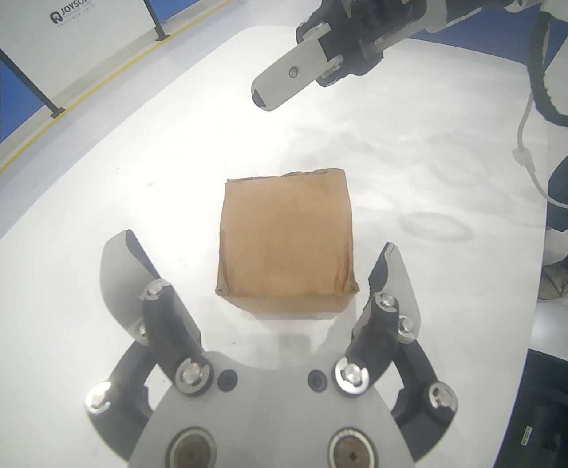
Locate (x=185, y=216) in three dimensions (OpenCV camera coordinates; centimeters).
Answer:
(-10.8, -2.1, 25.2)

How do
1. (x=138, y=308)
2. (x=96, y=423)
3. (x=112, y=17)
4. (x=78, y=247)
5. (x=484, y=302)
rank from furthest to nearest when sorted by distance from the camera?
(x=112, y=17) > (x=78, y=247) > (x=484, y=302) > (x=138, y=308) > (x=96, y=423)

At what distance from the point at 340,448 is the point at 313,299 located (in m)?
0.070

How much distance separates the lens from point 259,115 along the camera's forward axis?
1.042 feet

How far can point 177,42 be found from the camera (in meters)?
2.207

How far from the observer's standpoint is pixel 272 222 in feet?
0.408

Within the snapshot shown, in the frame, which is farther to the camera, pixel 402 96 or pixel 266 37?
pixel 266 37

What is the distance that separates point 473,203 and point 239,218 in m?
0.227

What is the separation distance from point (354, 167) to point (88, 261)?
0.335 meters

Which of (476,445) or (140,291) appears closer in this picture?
(140,291)

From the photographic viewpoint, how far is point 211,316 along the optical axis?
0.191 m

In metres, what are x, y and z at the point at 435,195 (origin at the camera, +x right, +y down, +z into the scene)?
(0.161, -0.039, 0.208)

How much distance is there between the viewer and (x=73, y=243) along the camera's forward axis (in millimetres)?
264

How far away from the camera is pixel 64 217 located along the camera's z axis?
0.288 meters

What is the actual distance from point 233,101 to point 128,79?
2.553m

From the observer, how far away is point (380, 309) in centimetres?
8.1

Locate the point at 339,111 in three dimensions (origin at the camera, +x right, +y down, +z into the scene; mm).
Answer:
(88, -171, 290)

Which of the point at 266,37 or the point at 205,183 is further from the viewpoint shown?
the point at 266,37

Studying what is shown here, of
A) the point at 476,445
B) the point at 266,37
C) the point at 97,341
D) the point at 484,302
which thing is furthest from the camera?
the point at 266,37

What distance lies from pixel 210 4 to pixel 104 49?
4.781 ft

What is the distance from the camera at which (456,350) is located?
0.484ft

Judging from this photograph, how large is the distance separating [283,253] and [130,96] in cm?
248.0

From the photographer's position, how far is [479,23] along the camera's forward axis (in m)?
0.296
